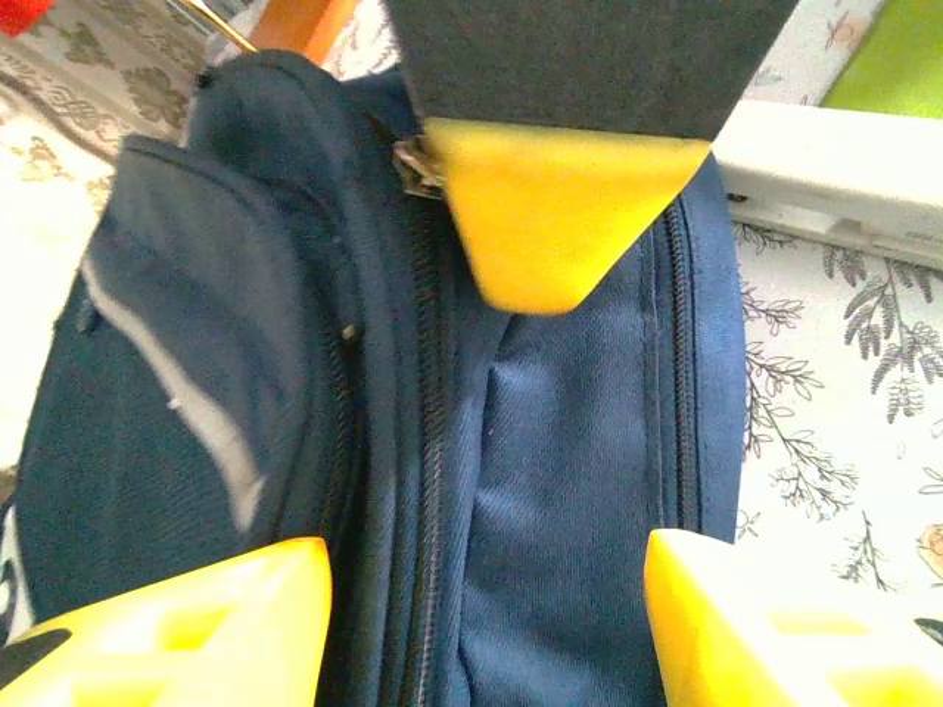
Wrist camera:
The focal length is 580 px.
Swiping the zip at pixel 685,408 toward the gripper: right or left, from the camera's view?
Left

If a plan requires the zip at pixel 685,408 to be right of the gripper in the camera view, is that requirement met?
Yes

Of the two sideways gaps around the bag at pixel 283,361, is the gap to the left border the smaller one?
Yes

